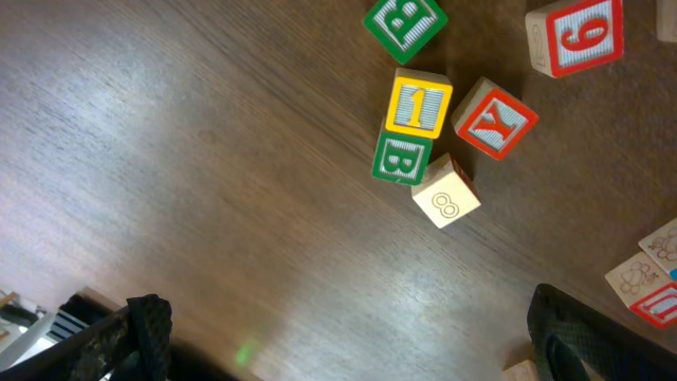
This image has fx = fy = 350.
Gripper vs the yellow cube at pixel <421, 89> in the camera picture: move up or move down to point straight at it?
up
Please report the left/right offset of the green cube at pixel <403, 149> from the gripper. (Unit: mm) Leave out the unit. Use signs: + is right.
38
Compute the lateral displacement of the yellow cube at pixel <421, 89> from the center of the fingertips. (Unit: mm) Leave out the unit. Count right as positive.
44
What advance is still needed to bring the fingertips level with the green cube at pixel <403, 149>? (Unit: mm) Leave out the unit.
116
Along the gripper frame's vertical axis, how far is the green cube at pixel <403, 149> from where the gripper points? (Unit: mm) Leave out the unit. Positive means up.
7
